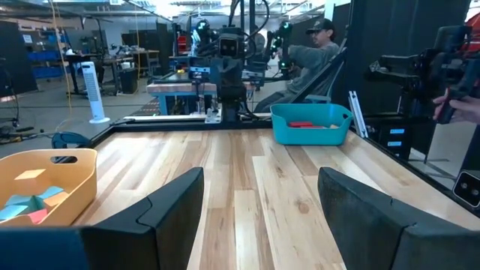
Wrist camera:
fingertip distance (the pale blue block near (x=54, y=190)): 41 centimeters.
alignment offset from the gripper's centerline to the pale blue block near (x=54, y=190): 31 centimeters left; 15 centimeters down.
